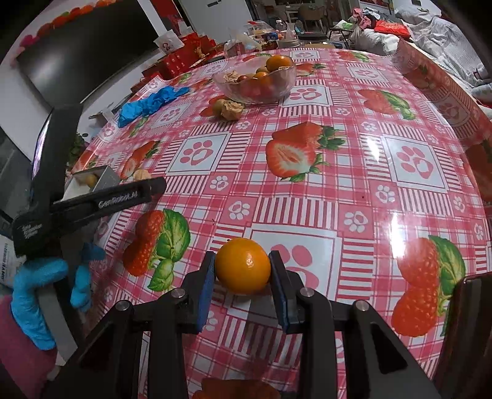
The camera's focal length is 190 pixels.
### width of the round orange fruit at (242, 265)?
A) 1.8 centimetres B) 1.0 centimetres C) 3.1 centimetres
C) 3.1 centimetres

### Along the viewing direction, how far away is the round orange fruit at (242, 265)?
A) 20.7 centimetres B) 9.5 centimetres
B) 9.5 centimetres

